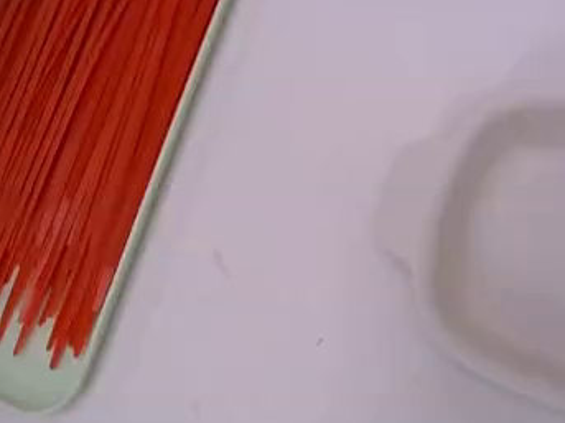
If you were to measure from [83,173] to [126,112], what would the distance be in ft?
0.150

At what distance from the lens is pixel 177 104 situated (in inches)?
15.54

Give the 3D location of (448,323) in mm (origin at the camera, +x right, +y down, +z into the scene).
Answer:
(79, 53, 304)

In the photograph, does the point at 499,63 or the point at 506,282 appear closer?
the point at 506,282

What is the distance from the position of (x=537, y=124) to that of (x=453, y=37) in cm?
7.8

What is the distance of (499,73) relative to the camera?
35.7cm

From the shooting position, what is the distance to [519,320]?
0.322 meters

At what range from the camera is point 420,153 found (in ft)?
1.034

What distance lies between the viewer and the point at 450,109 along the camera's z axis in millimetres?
360

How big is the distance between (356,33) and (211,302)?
0.178 m

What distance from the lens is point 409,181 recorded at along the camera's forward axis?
31.4 centimetres

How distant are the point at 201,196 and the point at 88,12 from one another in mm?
147

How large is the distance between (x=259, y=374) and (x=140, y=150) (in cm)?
15.2

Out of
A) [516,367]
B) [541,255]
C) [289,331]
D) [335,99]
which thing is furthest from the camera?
[335,99]

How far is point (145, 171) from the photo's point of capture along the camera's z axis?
15.32 inches

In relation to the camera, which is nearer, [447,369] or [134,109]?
[447,369]

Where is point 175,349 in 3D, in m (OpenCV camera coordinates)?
(-0.061, 0.079, 0.368)

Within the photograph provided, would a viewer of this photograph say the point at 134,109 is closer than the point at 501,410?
No

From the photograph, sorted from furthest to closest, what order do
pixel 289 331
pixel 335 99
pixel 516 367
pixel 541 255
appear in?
pixel 335 99
pixel 289 331
pixel 541 255
pixel 516 367

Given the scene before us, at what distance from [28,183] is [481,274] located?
0.278m

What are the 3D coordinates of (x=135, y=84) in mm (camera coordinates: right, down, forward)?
(-91, -78, 405)

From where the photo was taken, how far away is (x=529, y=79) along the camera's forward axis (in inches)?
13.86

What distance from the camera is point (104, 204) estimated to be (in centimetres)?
39.2
